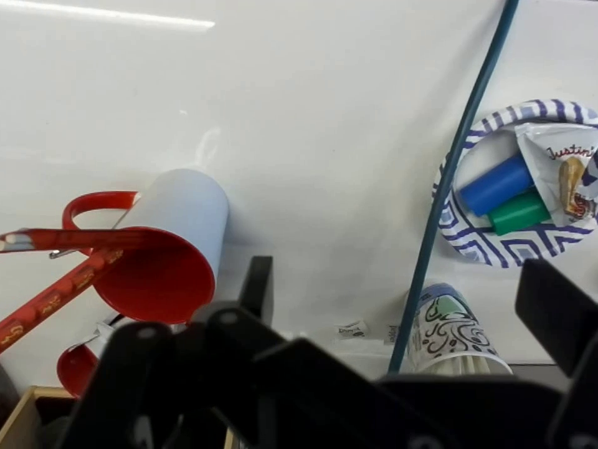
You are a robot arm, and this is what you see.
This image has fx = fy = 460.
1. What's the range from the camera to the patterned bowl seen at column 505, row 250? A rough figure will do. Use a full sentence.
Judging by eye, the patterned bowl seen at column 505, row 250 is 408 mm from the camera.
2. How far are the patterned bowl seen at column 505, row 250 and the spot at pixel column 255, row 191 from each other? A rough figure will do. Use a full sentence.
Going straight from the patterned bowl seen at column 505, row 250 to the spot at pixel column 255, row 191 covers 231 mm.
3. Between the spot at pixel column 255, row 191 and the spot at pixel column 426, row 418, which is further from where the shot was taken? Use a full sentence.
Measured from the camera, the farther of the spot at pixel column 426, row 418 and the spot at pixel column 255, row 191 is the spot at pixel column 255, row 191.
